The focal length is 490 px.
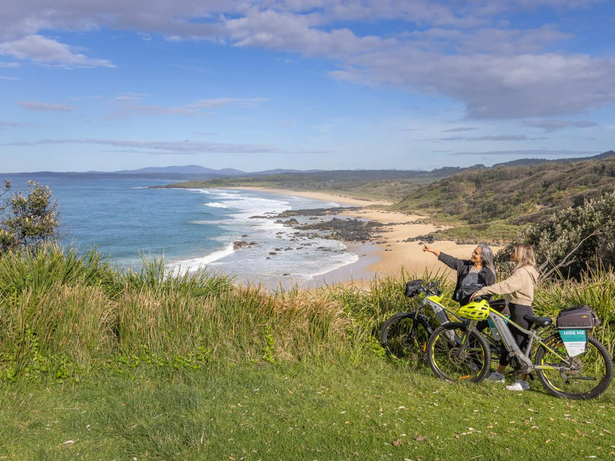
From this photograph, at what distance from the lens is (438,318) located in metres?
5.94

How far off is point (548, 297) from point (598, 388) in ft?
8.16

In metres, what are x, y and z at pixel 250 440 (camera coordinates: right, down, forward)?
(-0.52, 1.93, 4.52)

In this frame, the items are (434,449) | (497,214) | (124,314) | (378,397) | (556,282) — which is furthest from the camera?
(497,214)

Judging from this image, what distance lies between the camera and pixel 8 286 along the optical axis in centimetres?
704

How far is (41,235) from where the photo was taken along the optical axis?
11.7 meters

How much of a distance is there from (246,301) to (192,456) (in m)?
3.05

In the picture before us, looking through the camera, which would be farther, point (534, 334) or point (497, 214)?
point (497, 214)

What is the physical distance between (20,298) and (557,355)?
6703 millimetres

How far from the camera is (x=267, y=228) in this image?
4582 cm

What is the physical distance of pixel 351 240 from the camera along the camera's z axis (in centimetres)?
3772

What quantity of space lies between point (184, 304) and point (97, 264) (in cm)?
213

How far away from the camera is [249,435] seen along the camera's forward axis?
4.62m

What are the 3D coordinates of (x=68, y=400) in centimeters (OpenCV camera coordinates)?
(-259, 185, 538)

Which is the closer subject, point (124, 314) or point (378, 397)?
point (378, 397)

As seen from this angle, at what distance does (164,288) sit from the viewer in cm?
763

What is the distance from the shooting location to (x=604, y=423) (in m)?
4.84

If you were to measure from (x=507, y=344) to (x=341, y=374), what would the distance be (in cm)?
202

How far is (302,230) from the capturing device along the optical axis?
43.7 meters

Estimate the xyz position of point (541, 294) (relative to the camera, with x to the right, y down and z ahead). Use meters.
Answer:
(3.72, 1.02, 7.81)

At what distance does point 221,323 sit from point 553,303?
5001mm

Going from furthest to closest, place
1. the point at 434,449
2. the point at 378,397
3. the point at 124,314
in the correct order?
the point at 124,314 > the point at 378,397 > the point at 434,449
